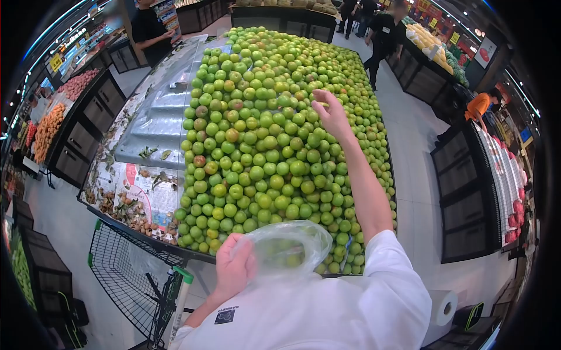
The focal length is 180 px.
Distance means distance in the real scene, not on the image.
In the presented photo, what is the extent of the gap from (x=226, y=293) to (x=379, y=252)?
0.951 ft

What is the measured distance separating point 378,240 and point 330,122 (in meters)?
0.276

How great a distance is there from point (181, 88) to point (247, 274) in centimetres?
67.9

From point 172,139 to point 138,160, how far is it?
0.196m

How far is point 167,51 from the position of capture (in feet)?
4.079

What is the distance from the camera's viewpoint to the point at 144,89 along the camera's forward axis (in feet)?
2.820

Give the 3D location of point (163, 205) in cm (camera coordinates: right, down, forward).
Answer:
(-40.6, 9.6, 56.8)

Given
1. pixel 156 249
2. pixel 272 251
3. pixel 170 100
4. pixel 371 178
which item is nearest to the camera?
pixel 371 178

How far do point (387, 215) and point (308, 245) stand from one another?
0.191 metres

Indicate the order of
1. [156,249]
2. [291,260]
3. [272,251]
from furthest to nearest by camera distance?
1. [156,249]
2. [272,251]
3. [291,260]

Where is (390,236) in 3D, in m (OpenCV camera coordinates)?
(0.232, 0.113, 0.287)

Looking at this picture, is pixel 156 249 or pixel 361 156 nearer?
pixel 361 156

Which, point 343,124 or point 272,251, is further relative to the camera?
point 272,251

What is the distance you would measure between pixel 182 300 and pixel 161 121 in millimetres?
684

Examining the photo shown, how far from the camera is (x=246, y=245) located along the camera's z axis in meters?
0.298

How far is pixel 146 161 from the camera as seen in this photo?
0.587 metres

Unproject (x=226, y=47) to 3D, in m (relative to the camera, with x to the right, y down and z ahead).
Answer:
(-0.176, -0.494, 0.520)

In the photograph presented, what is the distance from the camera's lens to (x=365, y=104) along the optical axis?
74.6cm

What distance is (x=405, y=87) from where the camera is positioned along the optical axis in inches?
100.32

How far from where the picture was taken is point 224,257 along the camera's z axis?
0.957 feet

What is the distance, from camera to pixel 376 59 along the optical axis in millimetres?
1883

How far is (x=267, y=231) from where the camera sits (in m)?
0.301

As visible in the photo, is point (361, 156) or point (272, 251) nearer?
point (361, 156)
